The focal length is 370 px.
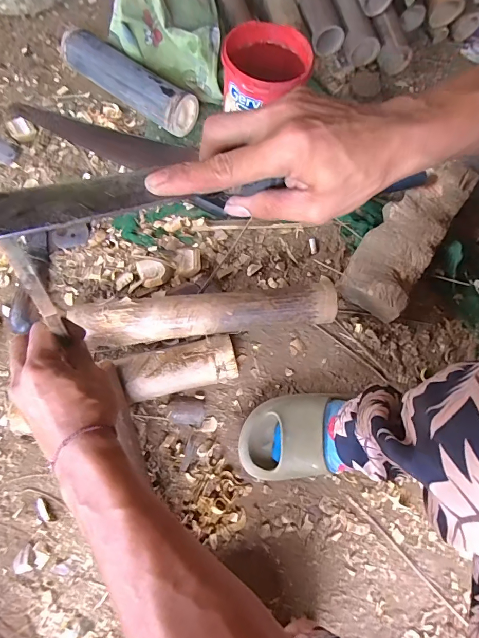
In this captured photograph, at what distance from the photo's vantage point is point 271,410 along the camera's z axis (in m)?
0.523

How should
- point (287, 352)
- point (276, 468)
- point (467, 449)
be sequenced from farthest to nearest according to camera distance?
point (287, 352), point (276, 468), point (467, 449)

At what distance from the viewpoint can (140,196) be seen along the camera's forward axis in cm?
21.6

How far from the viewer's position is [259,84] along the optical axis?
555 millimetres

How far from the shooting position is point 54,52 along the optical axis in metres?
0.752

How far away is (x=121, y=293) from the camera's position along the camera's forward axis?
1.991ft

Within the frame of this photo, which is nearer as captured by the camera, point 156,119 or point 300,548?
point 300,548

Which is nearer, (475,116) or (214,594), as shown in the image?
(214,594)

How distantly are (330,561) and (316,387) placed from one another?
0.766 ft

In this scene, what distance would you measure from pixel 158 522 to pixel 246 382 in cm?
34.2

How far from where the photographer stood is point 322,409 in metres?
0.518

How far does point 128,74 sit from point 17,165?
0.846 ft

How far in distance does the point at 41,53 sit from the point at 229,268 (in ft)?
1.975

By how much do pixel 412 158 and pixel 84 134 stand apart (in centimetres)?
65.3

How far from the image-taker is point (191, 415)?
21.28 inches

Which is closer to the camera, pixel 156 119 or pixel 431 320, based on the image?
pixel 431 320

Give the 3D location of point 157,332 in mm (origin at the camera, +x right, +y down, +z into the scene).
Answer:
(-119, 19, 538)

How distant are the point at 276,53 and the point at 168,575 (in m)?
0.740

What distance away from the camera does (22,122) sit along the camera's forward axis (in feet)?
2.245

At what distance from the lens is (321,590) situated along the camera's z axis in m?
0.488

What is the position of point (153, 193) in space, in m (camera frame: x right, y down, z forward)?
(-0.050, -0.073, 0.216)

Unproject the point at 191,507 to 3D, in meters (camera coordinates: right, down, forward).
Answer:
(-0.065, 0.259, 0.508)

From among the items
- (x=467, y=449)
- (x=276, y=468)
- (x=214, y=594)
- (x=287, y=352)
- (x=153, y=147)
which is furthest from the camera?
(x=153, y=147)
